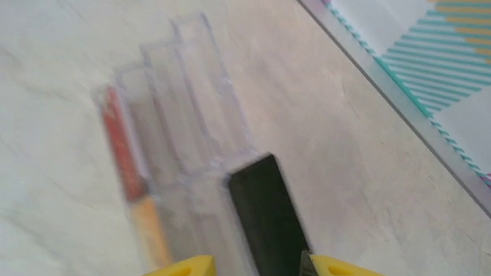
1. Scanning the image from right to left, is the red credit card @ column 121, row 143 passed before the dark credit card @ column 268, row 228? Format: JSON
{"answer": "no"}
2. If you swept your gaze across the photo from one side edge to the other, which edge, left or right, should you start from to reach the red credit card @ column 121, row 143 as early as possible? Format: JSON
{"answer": "left"}
